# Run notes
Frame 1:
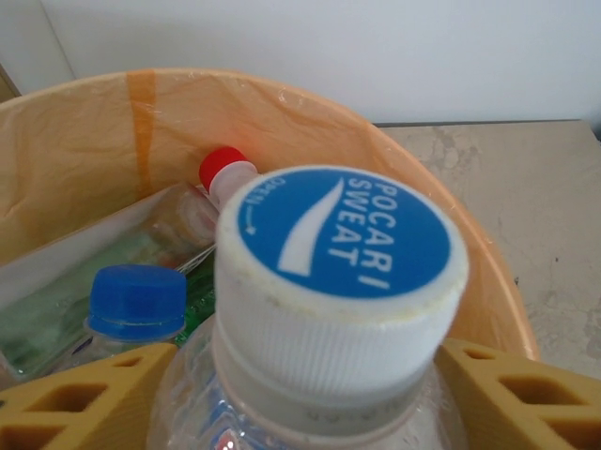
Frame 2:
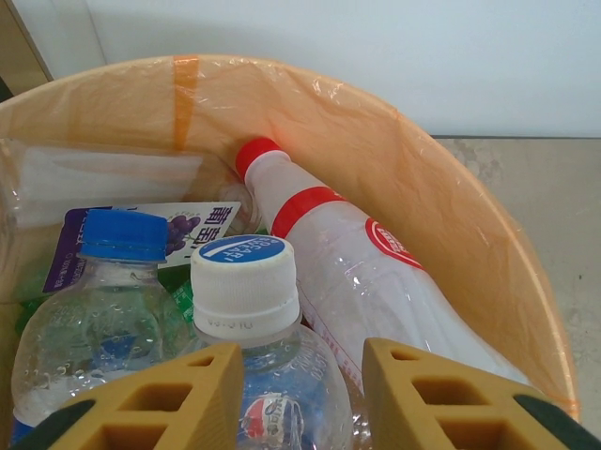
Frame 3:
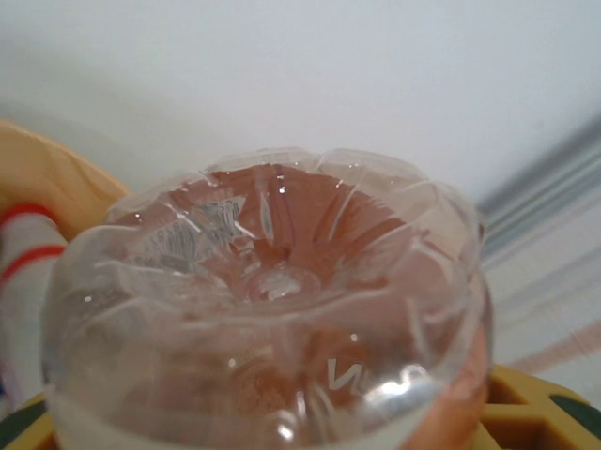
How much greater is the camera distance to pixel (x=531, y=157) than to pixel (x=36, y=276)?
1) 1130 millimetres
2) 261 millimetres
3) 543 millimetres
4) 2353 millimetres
3)
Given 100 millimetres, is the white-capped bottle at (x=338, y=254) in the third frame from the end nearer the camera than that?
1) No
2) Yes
2)
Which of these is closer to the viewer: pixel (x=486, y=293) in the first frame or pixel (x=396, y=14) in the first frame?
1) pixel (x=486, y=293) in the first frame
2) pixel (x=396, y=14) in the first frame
1)
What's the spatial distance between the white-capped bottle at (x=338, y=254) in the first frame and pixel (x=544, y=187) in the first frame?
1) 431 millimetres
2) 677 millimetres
2)
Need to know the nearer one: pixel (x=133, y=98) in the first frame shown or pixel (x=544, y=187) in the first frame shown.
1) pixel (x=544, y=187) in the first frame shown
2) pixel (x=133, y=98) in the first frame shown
2)
